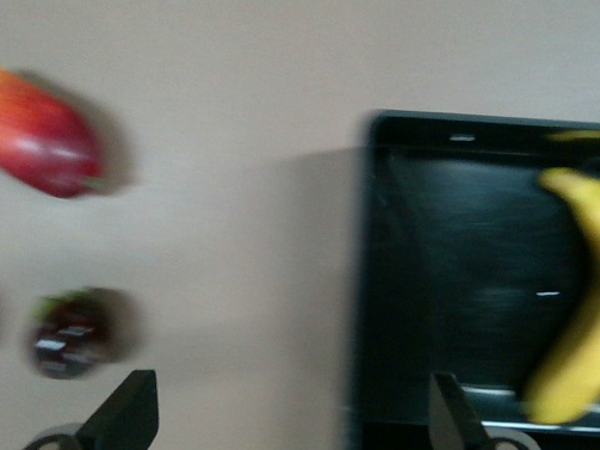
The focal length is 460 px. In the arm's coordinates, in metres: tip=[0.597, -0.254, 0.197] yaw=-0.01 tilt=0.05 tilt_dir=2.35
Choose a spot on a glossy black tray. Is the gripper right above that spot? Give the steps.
Glossy black tray: at (476, 259)
Going straight down, the gripper lands at: (318, 287)
Error right in the picture ≈ 0.123 m
Error up in the picture ≈ 0.021 m
Picture right, in the arm's axes = (cos(yaw), sin(yaw)) = (cos(-0.01), sin(-0.01)) = (1.000, -0.010)
Picture up, in the arm's axes = (-sin(yaw), cos(yaw)) = (0.010, 1.000)
Move = error right · picture right + error up · picture up = 0.123 · (1.000, -0.010) + 0.021 · (0.010, 1.000) = (0.123, 0.020) m
New position = tip + move = (0.597, -0.254) + (0.123, 0.020) = (0.720, -0.234) m
Length of the move = √(0.123² + 0.020²) = 0.125 m
Lined up (within 0.02 m)? 0.125 ≥ 0.02, so no
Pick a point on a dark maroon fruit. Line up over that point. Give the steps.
Dark maroon fruit: at (73, 331)
Going straight down, the gripper lands at: (318, 287)
Error right in the picture ≈ -0.173 m
Error up in the picture ≈ -0.022 m
Picture right, in the arm's axes = (cos(yaw), sin(yaw)) = (cos(-0.01), sin(-0.01)) = (1.000, -0.010)
Picture up, in the arm's axes = (-sin(yaw), cos(yaw)) = (0.010, 1.000)
Move = error right · picture right + error up · picture up = -0.173 · (1.000, -0.010) + (-0.022) · (0.010, 1.000) = (-0.173, -0.020) m
New position = tip + move = (0.597, -0.254) + (-0.173, -0.020) = (0.424, -0.274) m
Length of the move = √((-0.173)² + (-0.020)²) = 0.174 m
Lined up to begin with (within 0.02 m)? 0.174 ≥ 0.02, so no
